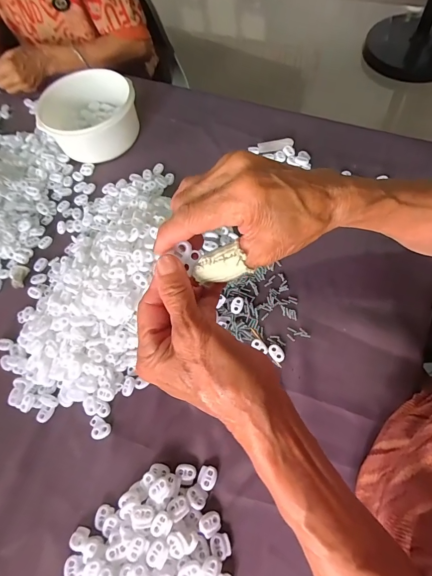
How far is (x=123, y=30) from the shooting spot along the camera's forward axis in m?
0.656

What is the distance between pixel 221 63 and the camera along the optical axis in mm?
2113

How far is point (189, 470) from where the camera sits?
0.371m

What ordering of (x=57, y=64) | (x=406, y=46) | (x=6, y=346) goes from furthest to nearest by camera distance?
(x=406, y=46) > (x=57, y=64) > (x=6, y=346)

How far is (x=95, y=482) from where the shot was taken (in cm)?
38.1

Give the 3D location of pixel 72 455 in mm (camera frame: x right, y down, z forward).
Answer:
(-165, 192, 397)

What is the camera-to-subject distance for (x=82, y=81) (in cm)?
58.2

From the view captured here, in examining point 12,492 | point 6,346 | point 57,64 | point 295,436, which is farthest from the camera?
point 57,64

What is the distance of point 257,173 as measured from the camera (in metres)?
0.186

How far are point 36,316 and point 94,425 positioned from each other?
16.1 cm

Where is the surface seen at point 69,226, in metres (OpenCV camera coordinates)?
(-0.228, -0.097, 0.531)

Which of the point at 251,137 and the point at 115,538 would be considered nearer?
the point at 115,538

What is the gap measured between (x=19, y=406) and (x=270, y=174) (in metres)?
0.404

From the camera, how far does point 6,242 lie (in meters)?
0.514

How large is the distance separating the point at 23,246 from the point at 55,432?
0.912 ft

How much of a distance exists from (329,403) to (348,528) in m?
0.186

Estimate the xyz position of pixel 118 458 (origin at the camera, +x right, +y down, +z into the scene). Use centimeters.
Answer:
(-10.9, 19.1, 38.7)

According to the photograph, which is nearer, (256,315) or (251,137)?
(256,315)

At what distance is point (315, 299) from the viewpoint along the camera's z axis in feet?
1.441

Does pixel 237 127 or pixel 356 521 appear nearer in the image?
pixel 356 521

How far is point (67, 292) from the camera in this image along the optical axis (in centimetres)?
43.9

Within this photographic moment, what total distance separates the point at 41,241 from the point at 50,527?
373mm

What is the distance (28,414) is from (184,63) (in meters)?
2.248
